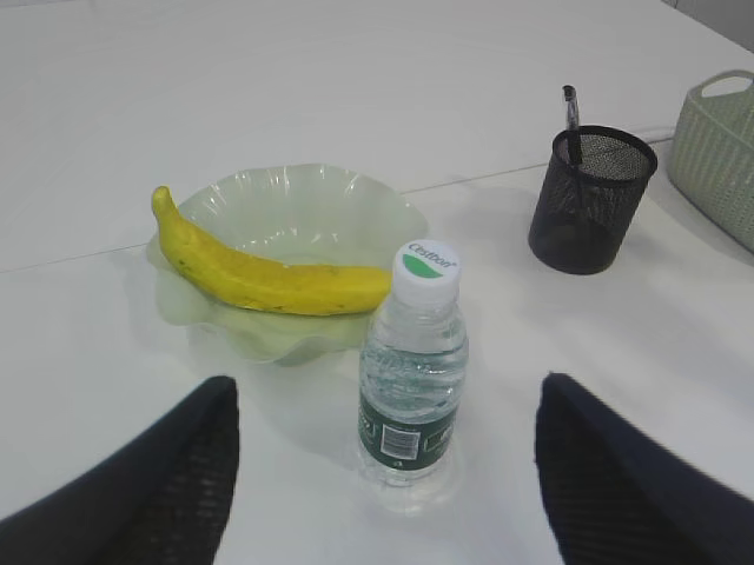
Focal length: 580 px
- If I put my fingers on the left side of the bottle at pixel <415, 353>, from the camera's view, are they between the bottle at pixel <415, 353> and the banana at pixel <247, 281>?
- yes
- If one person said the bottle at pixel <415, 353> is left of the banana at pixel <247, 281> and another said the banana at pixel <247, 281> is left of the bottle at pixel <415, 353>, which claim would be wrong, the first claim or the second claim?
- the first claim
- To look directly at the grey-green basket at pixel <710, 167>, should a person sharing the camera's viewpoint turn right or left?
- right
